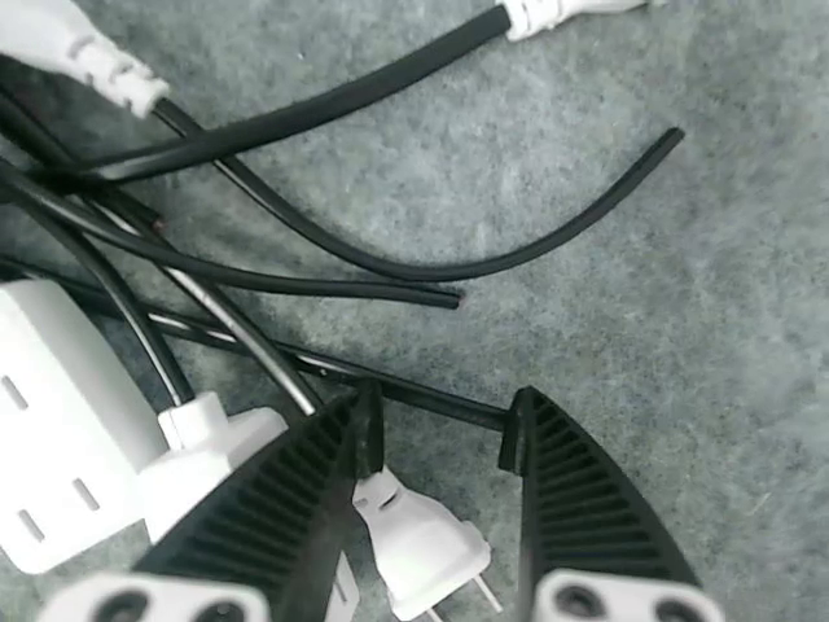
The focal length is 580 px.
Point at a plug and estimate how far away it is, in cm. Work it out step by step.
Position in the image: (430, 553)
Edges: (375, 564), (475, 527)
Size in pixels = sqrt((475 - 375)^2 + (564 - 527)^2) = 107 px
Real size: about 2.4 cm
Depth = focal length * real size / size in pixels = 580 * 2.4 / 107 = 13.0 cm
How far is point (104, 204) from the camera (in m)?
0.116
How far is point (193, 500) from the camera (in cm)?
9.9
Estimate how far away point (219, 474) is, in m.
0.100
